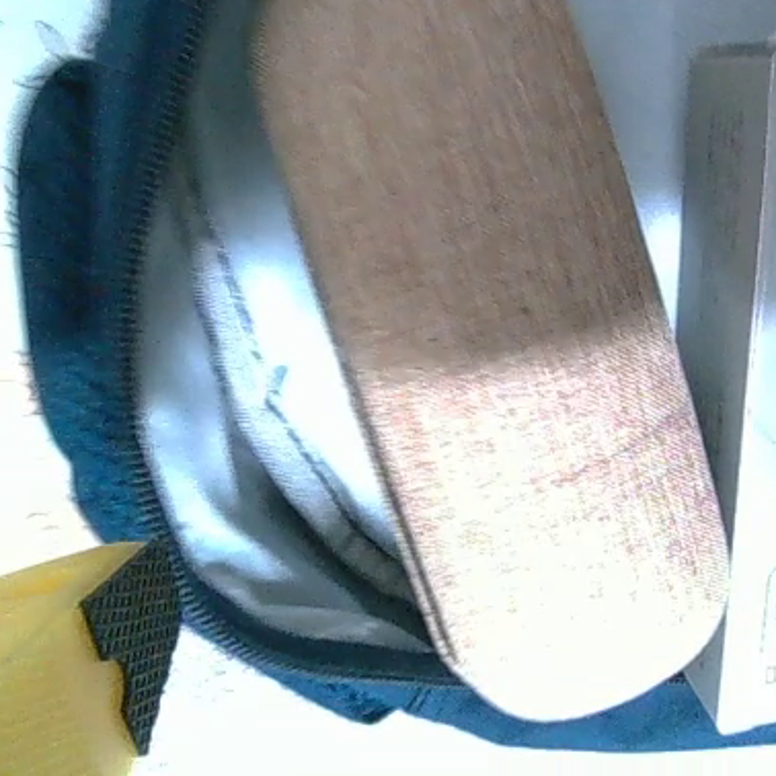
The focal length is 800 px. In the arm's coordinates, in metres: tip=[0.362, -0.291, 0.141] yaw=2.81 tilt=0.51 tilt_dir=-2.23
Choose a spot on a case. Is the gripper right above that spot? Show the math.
Case: at (489, 304)
Spot straight below the gripper: (464, 493)
Gap right in the image ~ 0.004 m
Gap up in the image ~ 0.032 m
Image right, in the arm's axes = (cos(yaw), sin(yaw)) = (cos(2.81), sin(2.81)) = (-0.946, 0.326)
Image up, in the arm's axes = (-sin(yaw), cos(yaw)) = (-0.326, -0.946)
Move = gap right * image right + gap up * image up = 0.004 * (-0.946, 0.326) + 0.032 * (-0.326, -0.946) = (-0.014, -0.029) m
Target = tip + move = (0.362, -0.291) + (-0.014, -0.029) = (0.348, -0.320) m
Distance to move = sqrt((-0.014)**2 + (-0.029)**2) = 0.032 m
Lined up (within 0.02 m)? 0.032 >= 0.02, so no
